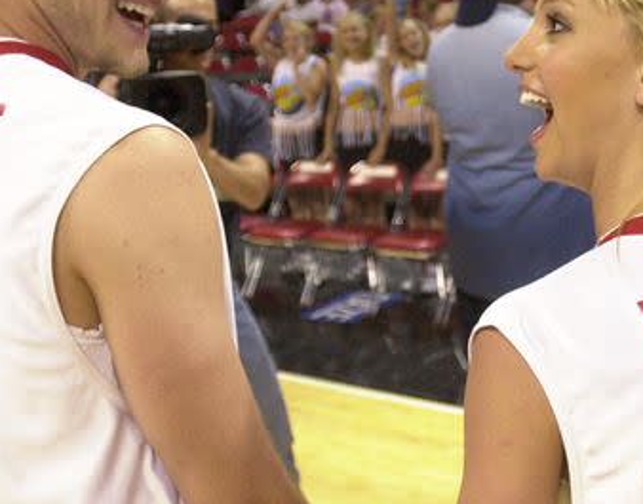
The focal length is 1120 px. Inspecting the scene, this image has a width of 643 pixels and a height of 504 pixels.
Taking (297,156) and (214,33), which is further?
(297,156)

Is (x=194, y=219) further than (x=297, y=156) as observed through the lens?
No

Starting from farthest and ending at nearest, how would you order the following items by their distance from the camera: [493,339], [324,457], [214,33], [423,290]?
[423,290] > [324,457] > [214,33] > [493,339]

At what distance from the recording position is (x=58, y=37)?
1.15 metres

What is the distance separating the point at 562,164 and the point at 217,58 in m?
10.5

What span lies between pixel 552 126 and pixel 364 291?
5.70 metres

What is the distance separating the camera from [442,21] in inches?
274

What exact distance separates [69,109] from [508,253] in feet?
6.63

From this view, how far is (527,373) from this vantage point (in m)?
0.96

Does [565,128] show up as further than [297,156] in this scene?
No

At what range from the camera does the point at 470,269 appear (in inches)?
118

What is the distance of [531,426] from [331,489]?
3.04m

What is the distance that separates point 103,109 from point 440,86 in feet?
7.01

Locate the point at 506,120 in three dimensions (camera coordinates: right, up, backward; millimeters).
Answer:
(485, 343, -2911)

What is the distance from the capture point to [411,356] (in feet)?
18.1

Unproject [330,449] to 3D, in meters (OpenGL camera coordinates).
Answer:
(0.03, -0.75, -4.32)

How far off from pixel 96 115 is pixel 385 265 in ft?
21.4

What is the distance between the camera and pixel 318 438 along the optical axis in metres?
4.43

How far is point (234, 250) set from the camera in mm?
2875

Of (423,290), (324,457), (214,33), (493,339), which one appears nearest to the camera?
(493,339)

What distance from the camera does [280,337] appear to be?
19.7 ft

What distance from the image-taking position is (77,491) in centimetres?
104

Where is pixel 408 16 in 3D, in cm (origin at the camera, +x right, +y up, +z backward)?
(67, 183, -860)
